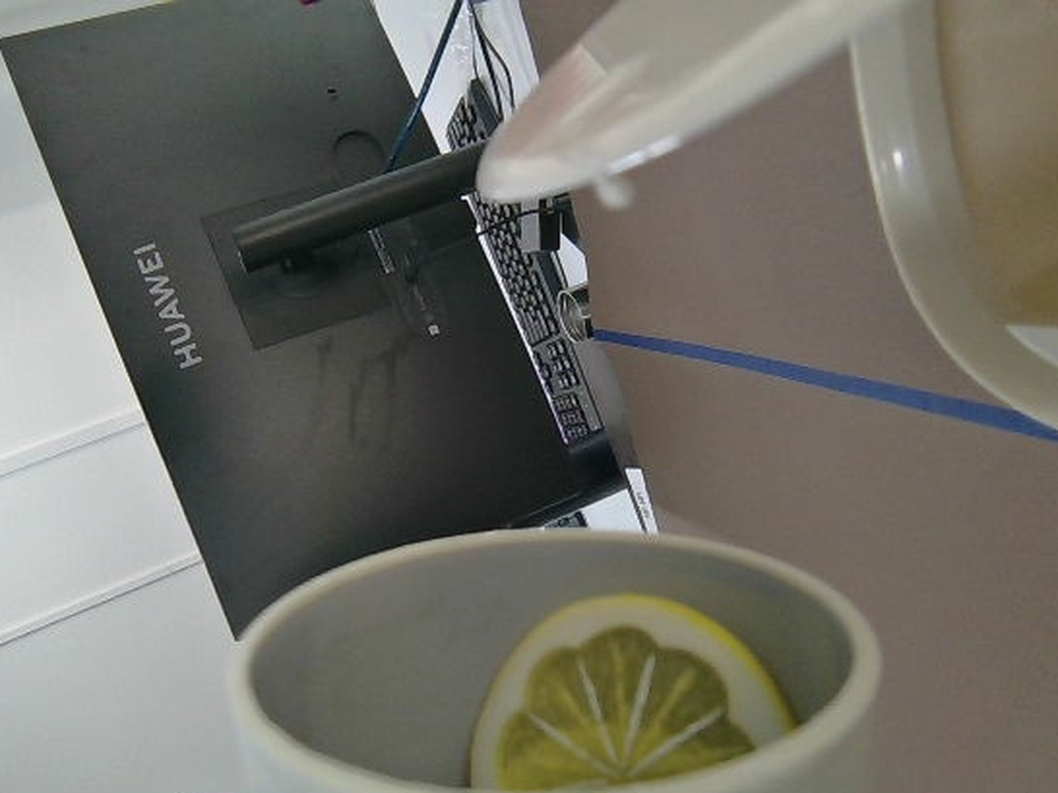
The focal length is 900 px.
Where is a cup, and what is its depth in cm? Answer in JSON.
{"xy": [363, 673], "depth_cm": 14.5}
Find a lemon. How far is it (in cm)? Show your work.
Position in the image: (622, 689)
Edge pixels: (481, 712), (760, 665)
Size in the image = sqrt((760 - 481)^2 + (712 - 665)^2) = 283 px
Physical size: about 4.7 cm
Depth = focal length * physical size / size in the image = 900 * 4.7 / 283 = 14.9 cm
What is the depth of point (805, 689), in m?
0.142
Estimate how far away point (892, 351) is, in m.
0.410
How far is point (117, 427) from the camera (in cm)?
241.9
